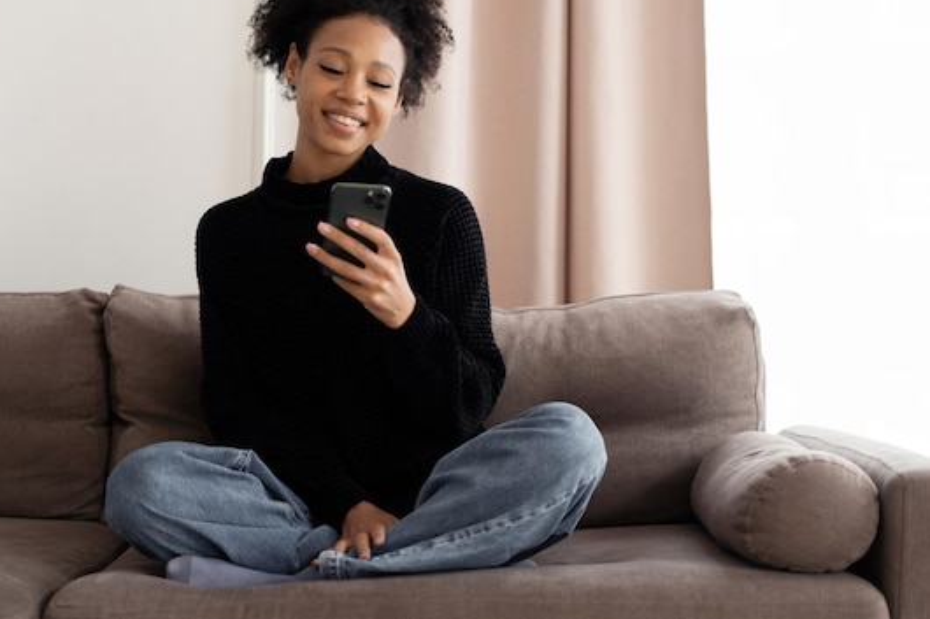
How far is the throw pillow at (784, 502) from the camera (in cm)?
163.3
